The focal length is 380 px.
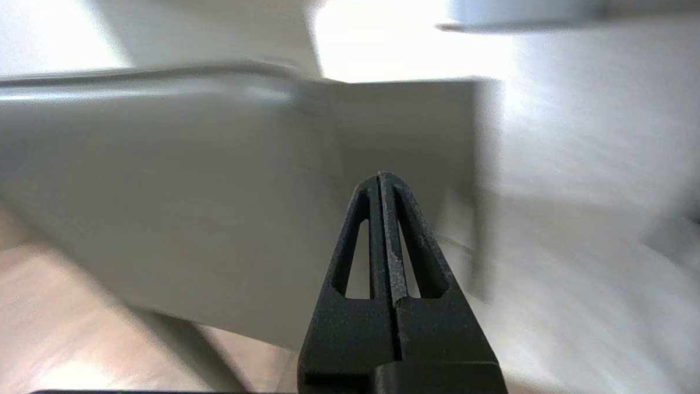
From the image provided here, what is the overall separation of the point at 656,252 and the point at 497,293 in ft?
1.309

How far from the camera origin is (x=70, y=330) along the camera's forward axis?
114.1cm

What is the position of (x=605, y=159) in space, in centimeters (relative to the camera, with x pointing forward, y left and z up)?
(117.0, -79.6, 11.8)

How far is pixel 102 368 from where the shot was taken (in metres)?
1.014

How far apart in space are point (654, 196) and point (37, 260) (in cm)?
210.3

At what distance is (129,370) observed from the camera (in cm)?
99.2

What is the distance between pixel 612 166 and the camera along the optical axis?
1.159m

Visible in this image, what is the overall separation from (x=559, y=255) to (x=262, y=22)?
3.007 feet

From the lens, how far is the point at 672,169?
1099 mm

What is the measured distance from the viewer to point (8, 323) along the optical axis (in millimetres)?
1230

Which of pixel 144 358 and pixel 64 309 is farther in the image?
pixel 64 309

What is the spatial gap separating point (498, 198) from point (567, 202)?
0.622 ft

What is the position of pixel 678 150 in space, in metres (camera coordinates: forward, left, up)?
(1.146, -1.001, 0.140)

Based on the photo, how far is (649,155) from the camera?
3.780ft

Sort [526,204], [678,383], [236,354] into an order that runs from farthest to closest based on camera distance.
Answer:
1. [526,204]
2. [236,354]
3. [678,383]

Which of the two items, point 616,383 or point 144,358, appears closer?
point 616,383

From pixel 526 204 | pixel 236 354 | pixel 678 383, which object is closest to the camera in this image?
pixel 678 383

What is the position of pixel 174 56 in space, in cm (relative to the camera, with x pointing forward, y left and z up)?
(68.1, 31.6, 25.2)

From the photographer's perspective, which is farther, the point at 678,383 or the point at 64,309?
the point at 64,309

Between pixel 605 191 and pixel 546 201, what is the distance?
166 millimetres

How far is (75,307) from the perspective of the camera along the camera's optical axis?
47.59 inches

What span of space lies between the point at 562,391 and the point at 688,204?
64.0 centimetres

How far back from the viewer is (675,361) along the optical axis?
29.08 inches
